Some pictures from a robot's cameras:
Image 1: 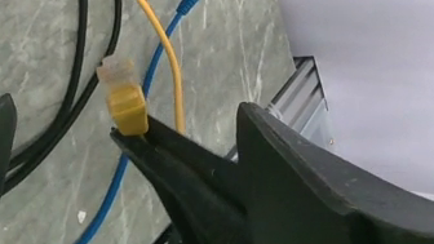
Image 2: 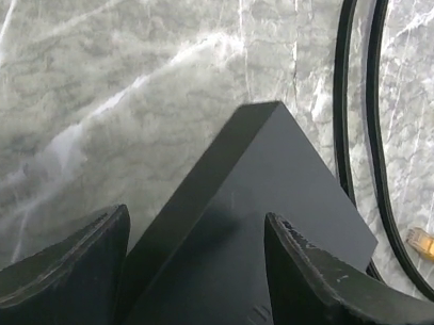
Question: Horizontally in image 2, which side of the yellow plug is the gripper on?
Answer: left

